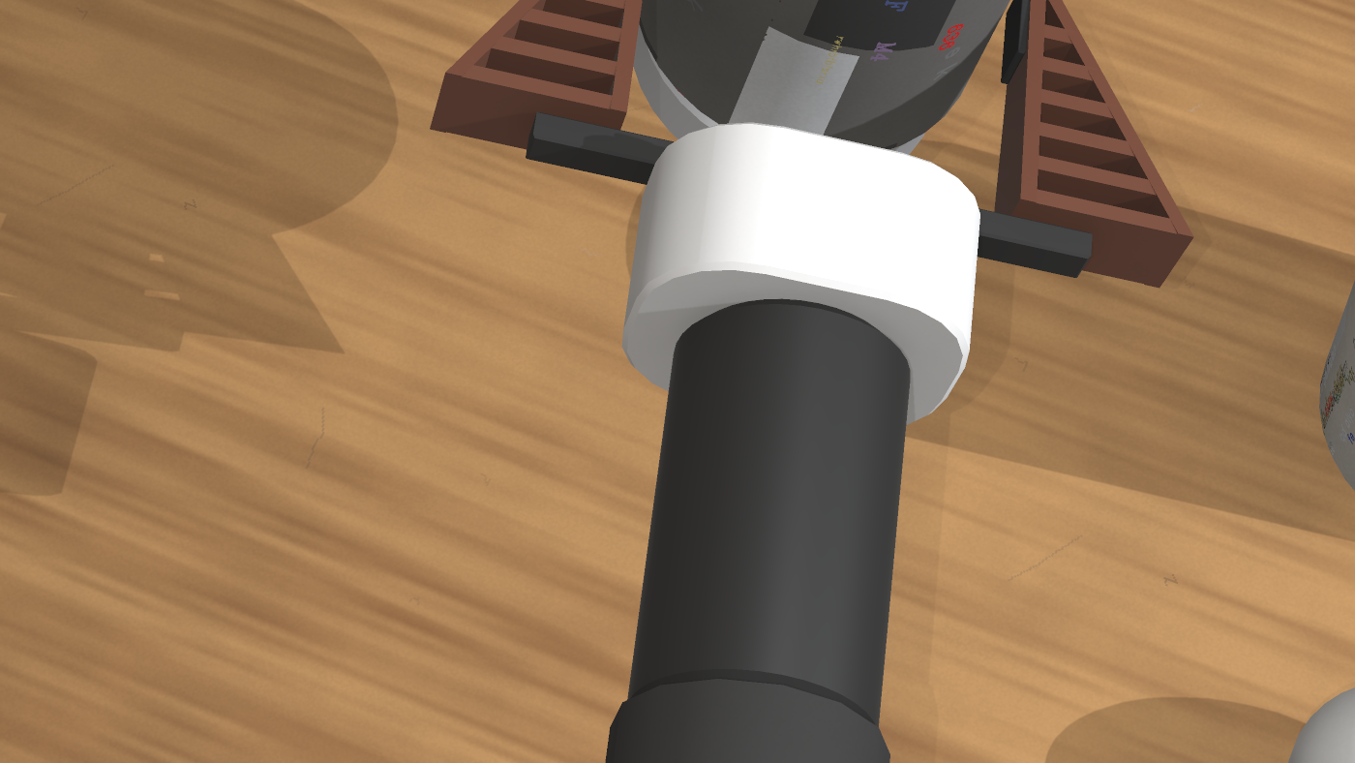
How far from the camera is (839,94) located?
0.655 m

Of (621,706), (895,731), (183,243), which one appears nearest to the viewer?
(621,706)

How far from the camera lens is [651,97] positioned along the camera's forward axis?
693mm

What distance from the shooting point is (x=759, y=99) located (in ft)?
2.172

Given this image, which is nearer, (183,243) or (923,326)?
(923,326)

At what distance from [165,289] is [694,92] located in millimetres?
165

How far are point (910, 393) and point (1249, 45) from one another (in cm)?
22.4

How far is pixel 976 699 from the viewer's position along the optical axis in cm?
72.7

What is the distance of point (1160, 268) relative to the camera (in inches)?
25.58

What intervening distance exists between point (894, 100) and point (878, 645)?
13.0 cm

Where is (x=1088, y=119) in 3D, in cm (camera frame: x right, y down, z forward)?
(8.0, -5.1, 65.2)

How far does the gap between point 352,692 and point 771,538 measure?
0.591 ft

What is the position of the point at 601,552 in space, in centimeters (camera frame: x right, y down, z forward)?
(-1.7, 3.8, 74.3)

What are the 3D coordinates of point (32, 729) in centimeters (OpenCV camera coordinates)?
(-14.0, 7.5, 72.2)

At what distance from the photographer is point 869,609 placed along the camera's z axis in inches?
22.79

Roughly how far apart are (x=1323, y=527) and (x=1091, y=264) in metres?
0.128

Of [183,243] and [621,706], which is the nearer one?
[621,706]

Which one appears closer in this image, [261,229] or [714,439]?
[714,439]

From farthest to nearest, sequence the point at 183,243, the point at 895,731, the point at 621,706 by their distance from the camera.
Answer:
the point at 183,243 > the point at 895,731 > the point at 621,706

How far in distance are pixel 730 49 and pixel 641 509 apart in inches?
5.28

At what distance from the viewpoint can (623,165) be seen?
629mm

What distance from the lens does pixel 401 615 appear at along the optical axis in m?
0.736

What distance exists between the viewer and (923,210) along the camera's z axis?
0.610 metres
